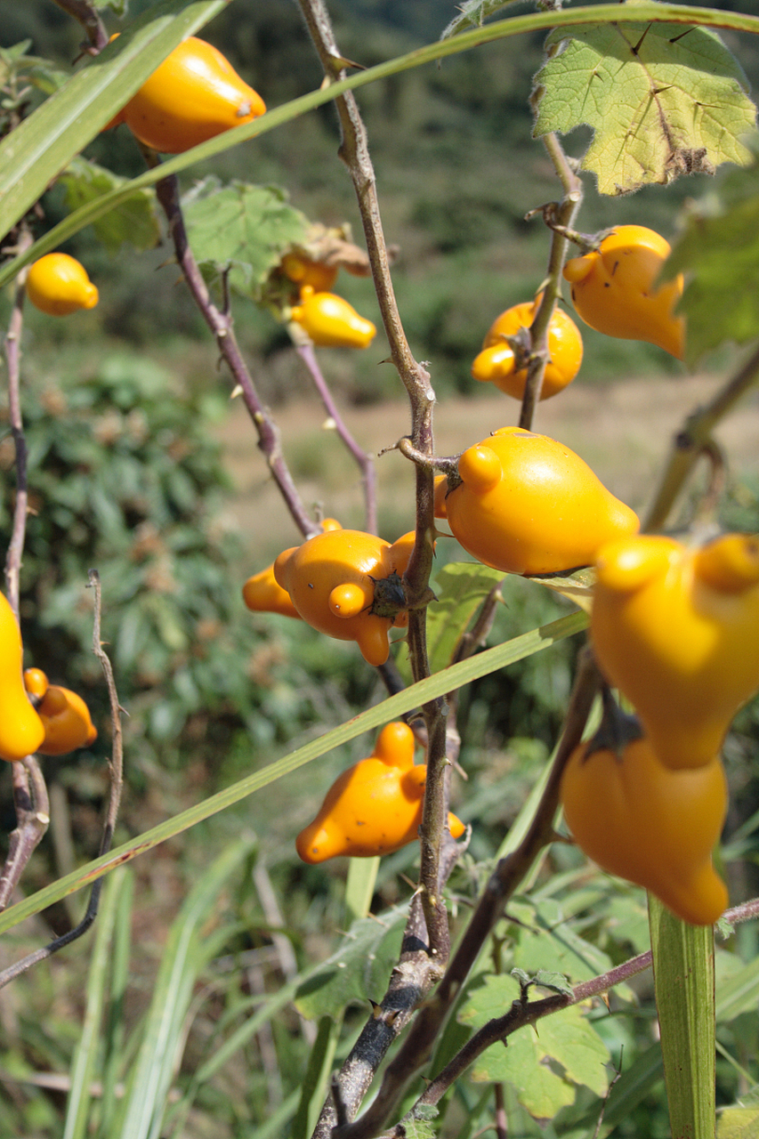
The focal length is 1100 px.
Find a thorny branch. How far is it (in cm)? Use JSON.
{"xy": [231, 352], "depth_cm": 53.4}
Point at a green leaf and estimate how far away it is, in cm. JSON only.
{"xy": [646, 100], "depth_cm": 43.9}
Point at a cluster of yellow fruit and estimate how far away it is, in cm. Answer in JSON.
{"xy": [600, 308], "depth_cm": 41.1}
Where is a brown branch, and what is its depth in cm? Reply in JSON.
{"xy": [418, 574], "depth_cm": 37.6}
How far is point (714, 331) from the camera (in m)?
0.27
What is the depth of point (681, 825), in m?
0.28
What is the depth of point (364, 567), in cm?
38.2
